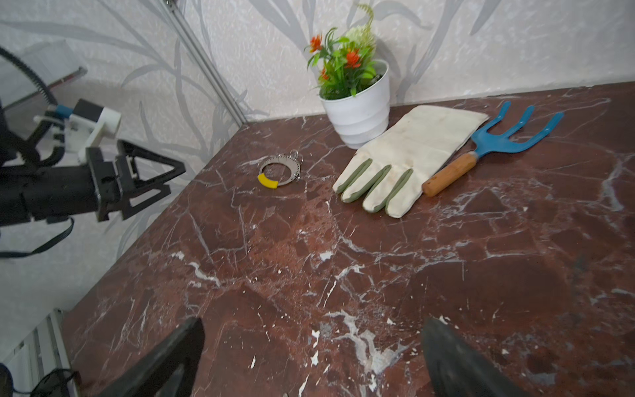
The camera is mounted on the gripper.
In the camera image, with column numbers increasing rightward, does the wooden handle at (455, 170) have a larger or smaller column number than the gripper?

Larger.

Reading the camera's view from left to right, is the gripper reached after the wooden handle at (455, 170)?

No.

